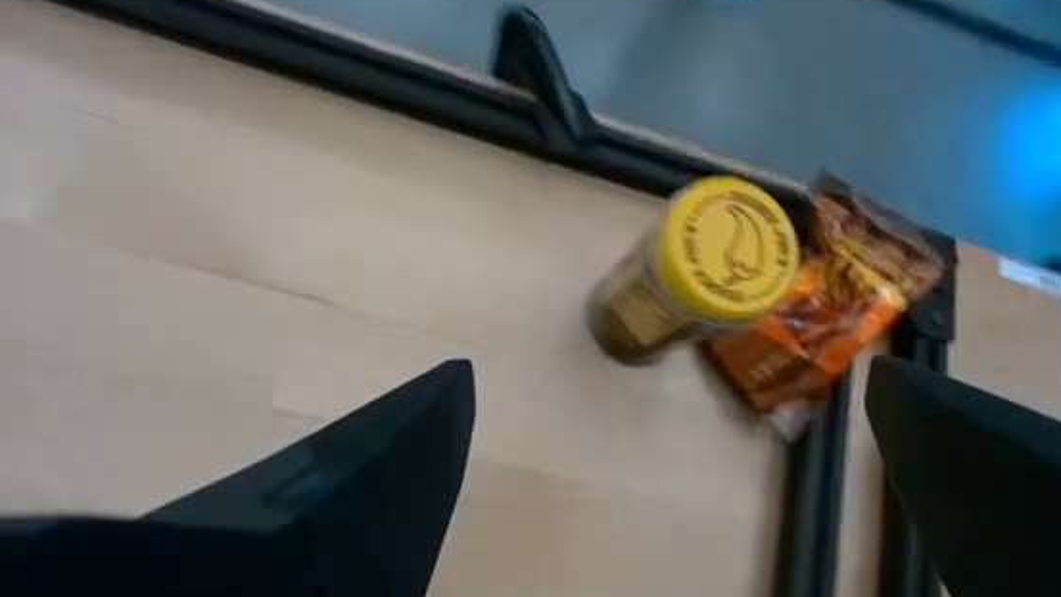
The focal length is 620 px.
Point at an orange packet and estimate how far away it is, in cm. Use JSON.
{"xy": [818, 325], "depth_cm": 29.3}
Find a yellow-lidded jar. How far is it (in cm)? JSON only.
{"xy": [710, 262], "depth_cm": 20.6}
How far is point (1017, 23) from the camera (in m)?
1.783
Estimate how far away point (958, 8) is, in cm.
173.6
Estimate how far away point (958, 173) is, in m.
1.562
